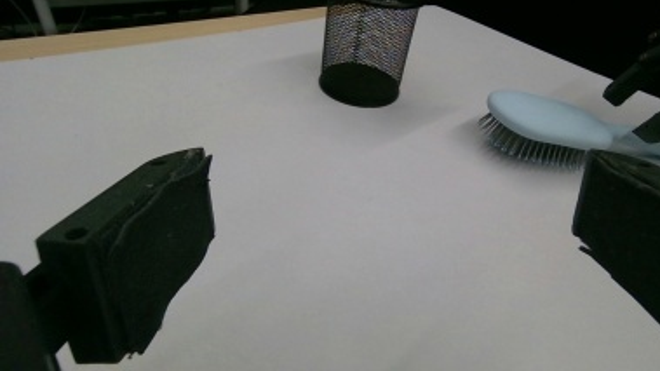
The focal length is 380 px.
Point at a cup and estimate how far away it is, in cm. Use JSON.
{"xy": [373, 9], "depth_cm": 30.3}
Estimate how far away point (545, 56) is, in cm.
57.6
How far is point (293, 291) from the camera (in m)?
0.20
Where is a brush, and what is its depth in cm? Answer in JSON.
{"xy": [542, 131], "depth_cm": 30.2}
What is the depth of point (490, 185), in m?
0.30
